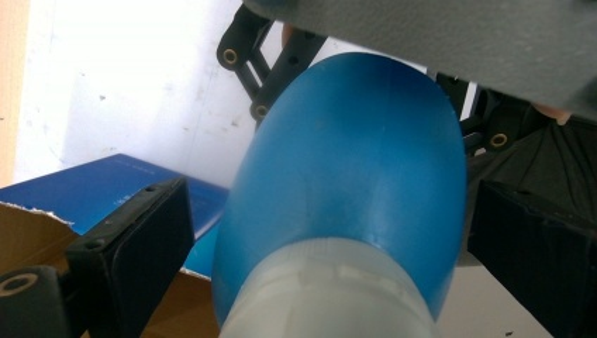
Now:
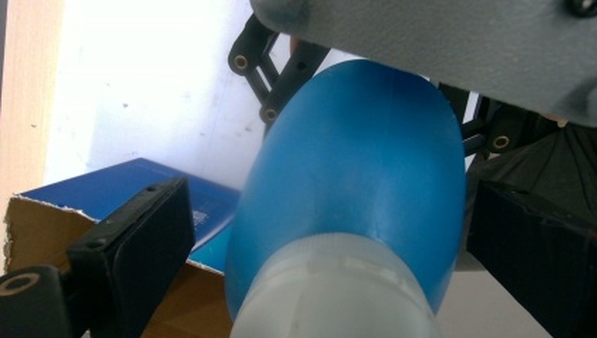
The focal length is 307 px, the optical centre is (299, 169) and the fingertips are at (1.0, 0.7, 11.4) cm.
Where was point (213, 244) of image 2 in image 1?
[198, 246]
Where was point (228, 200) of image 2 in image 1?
[215, 199]
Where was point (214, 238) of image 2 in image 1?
[200, 240]
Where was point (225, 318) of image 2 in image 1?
[212, 324]
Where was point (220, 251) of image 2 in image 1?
[206, 255]
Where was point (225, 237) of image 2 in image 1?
[212, 239]
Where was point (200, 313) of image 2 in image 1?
[186, 318]
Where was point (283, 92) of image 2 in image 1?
[274, 87]
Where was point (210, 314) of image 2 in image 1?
[196, 319]
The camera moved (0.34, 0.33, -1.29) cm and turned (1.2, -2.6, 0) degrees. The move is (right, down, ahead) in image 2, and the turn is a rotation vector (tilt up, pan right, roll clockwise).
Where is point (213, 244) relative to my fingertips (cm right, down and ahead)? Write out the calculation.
Match in image 1: (198, 246)
Lens distortion: small
With the camera's turn undone = (198, 246) rotated by (-1.2, 2.6, 0) degrees = (213, 252)
Parallax in y = 252 - 244 = 8 px, too small to triangulate
Depth by eye ≈ 25.8 cm
Right of the camera = (x - centre x) · depth / focal length = (213 - 299) · 25.8 / 307 = -7.2 cm
Down from the camera = (y - centre y) · depth / focal length = (244 - 169) · 25.8 / 307 = 6.3 cm
Offset = (right, down, depth) - fingertips = (-7.2, 6.3, 25.8) - (1.0, 0.7, 11.4) = (-8.2, 5.6, 14.4) cm
Would the fingertips close on that exact spot? no
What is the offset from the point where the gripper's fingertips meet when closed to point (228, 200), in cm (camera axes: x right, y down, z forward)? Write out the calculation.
Match in image 1: (215, 199)
Lens distortion: small
With the camera's turn undone = (215, 199) rotated by (-1.2, 2.6, 0) degrees = (230, 205)
Parallax in y = 205 - 200 = 5 px, too small to triangulate
Depth by eye ≈ 34.9 cm
Right of the camera = (x - centre x) · depth / focal length = (228 - 299) · 34.9 / 307 = -8.1 cm
Down from the camera = (y - centre y) · depth / focal length = (200 - 169) · 34.9 / 307 = 3.5 cm
Offset = (right, down, depth) - fingertips = (-8.1, 3.5, 34.9) - (1.0, 0.7, 11.4) = (-9.1, 2.8, 23.5) cm
Would the fingertips close on that exact spot? no
